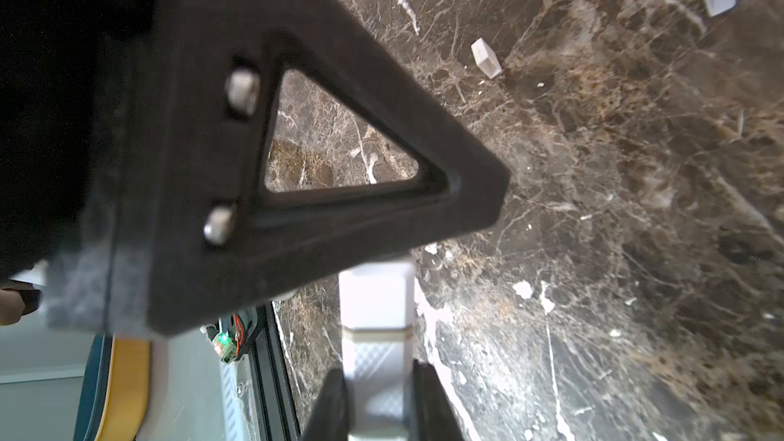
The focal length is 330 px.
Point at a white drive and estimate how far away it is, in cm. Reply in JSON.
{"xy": [378, 361], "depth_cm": 8.6}
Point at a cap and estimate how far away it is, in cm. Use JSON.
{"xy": [378, 297], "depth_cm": 8.1}
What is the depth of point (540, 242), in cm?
16.8
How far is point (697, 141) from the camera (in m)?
0.133
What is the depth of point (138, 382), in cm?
60.2
